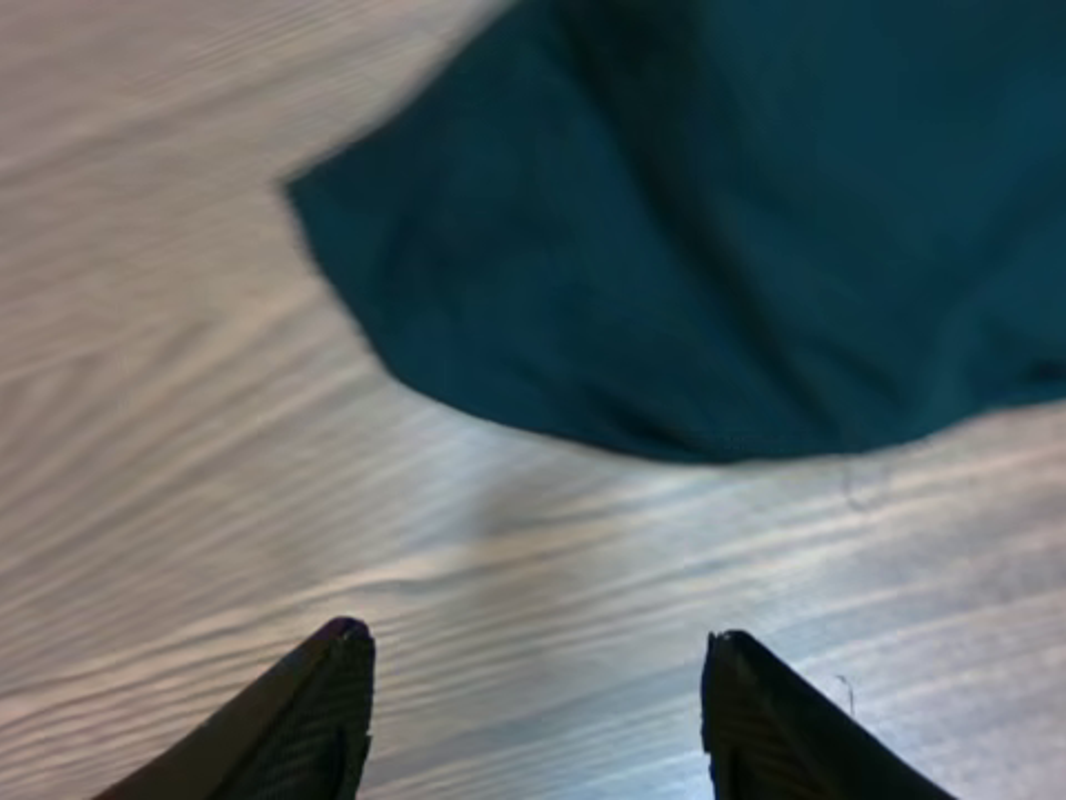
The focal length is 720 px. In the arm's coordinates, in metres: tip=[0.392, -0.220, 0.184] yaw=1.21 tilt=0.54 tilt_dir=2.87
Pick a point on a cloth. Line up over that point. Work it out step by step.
Cloth: at (731, 230)
Spot straight below the gripper: (565, 526)
Offset right in the image ≈ 0.063 m
Offset up in the image ≈ 0.114 m
Image right, in the arm's axes = (cos(yaw), sin(yaw)) = (cos(1.21), sin(1.21)) = (0.353, 0.936)
Image up, in the arm's axes = (-sin(yaw), cos(yaw)) = (-0.936, 0.353)
Move = offset right × image right + offset up × image up = 0.063 × (0.353, 0.936) + 0.114 × (-0.936, 0.353) = (-0.084, 0.099) m
Goal = tip + move = (0.392, -0.220) + (-0.084, 0.099) = (0.308, -0.121) m
Distance to move = √((-0.084)² + 0.099²) = 0.130 m
Lined up to begin with (within 0.02 m)? 0.130 ≥ 0.02, so no
